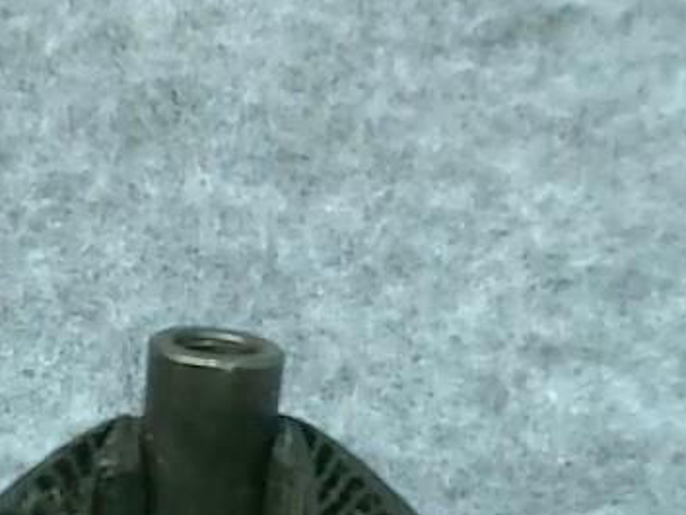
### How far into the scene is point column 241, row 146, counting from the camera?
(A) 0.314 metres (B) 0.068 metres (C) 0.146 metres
C

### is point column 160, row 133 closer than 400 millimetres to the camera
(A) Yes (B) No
A

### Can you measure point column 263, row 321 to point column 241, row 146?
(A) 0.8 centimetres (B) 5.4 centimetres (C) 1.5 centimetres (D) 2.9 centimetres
D

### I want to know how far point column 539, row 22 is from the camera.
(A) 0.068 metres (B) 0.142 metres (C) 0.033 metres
B

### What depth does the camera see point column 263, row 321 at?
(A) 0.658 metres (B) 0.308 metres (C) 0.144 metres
C

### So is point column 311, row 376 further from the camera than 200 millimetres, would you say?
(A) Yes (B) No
B

